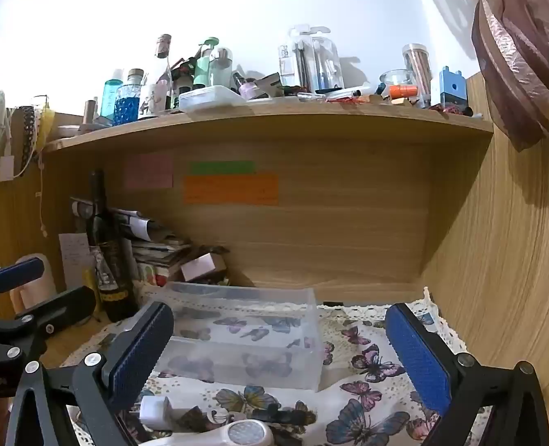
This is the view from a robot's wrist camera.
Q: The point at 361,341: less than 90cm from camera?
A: Yep.
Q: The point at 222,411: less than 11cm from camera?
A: Nope.
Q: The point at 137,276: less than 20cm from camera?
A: Nope.
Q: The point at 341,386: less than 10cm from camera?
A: Nope.
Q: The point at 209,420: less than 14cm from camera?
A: Nope.
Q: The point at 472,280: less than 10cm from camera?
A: Nope.
